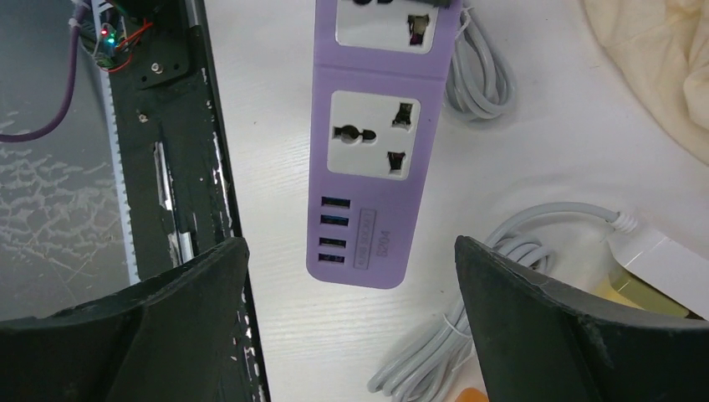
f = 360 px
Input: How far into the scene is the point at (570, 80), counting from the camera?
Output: 28.3 cm
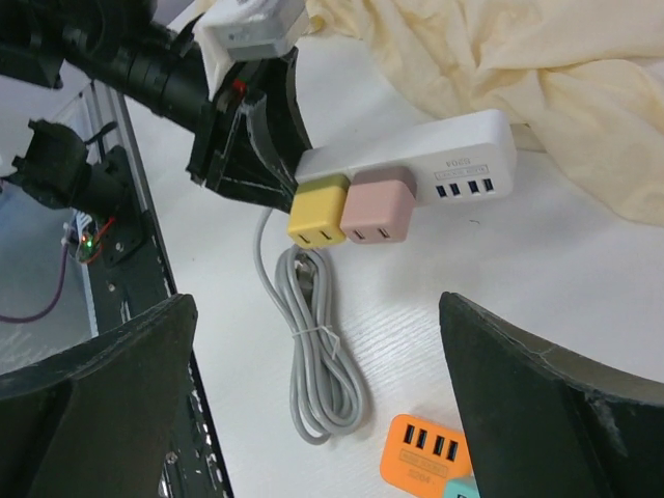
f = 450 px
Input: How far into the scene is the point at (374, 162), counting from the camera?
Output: 30.0 cm
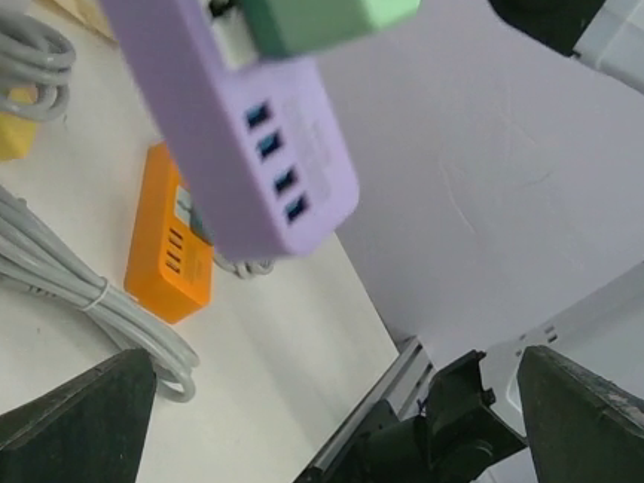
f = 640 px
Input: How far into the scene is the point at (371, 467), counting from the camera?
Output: 53.7 cm
